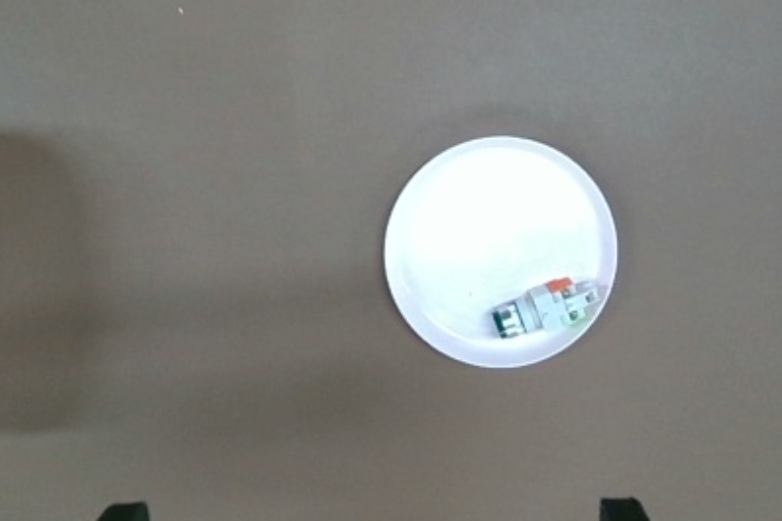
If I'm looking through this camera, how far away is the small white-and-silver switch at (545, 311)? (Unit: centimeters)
59.2 cm
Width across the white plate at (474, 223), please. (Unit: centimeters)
18.7 cm
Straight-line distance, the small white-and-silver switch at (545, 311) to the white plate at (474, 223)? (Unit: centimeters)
9.1 cm
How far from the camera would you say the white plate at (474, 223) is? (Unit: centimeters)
61.6 cm
